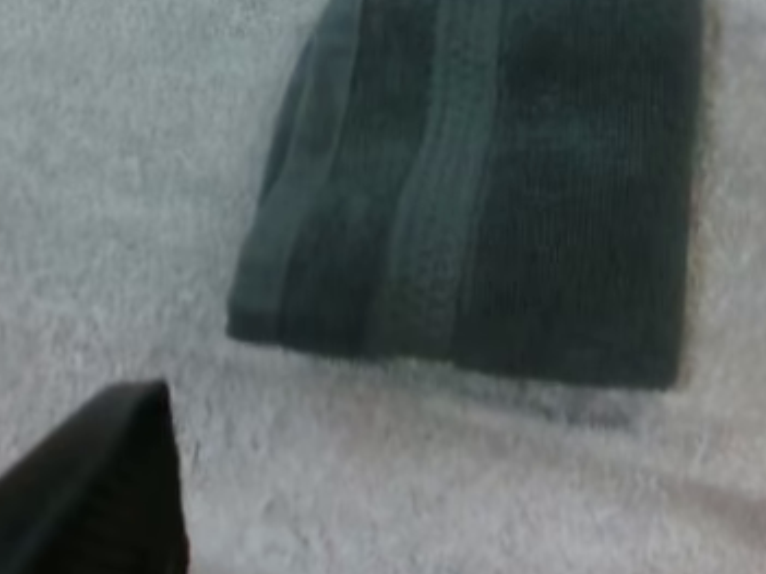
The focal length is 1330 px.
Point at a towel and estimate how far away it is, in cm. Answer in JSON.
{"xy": [485, 186], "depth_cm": 45.2}
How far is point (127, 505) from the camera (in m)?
0.10
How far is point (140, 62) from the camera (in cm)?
50.9
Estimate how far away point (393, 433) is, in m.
0.43
